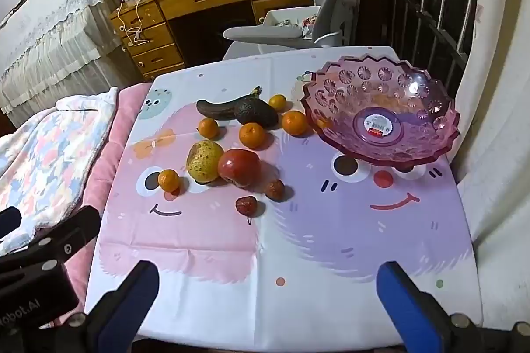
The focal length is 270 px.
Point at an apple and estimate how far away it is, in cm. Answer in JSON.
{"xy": [239, 167], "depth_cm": 40.1}
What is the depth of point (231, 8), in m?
1.213
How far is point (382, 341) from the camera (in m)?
0.288
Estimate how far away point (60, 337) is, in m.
0.059
